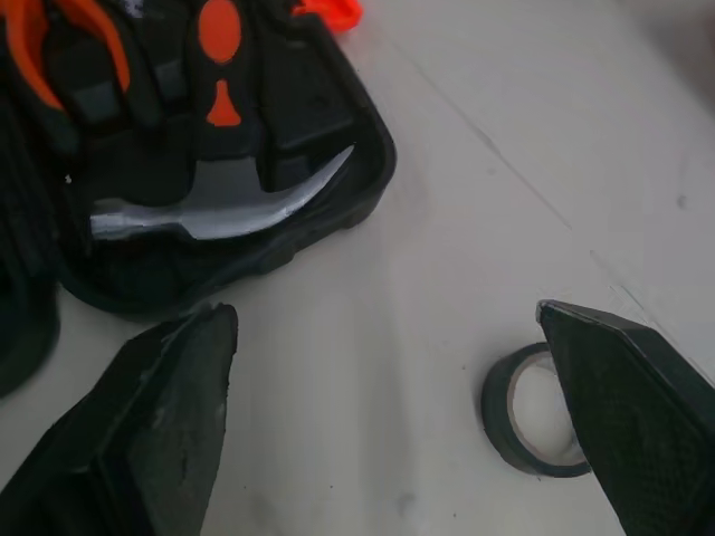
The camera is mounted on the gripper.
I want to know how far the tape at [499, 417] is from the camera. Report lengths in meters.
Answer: 0.170 m
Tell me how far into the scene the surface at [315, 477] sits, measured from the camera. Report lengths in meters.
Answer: 0.162 m
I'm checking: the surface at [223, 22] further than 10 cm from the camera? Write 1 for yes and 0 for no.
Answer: 1
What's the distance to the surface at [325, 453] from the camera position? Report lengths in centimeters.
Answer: 16.5 cm
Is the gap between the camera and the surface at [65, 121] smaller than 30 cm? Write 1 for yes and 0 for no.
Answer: 1
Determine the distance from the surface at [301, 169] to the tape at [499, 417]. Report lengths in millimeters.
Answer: 131 mm
